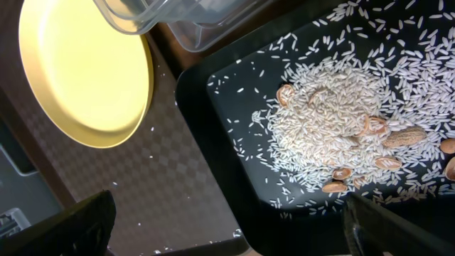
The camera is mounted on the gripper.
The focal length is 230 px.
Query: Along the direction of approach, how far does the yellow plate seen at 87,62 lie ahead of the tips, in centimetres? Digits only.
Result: 20.1
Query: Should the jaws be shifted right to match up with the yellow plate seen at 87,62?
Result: No.
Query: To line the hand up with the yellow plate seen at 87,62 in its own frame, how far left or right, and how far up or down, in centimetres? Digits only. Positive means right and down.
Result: -16.2, -2.8
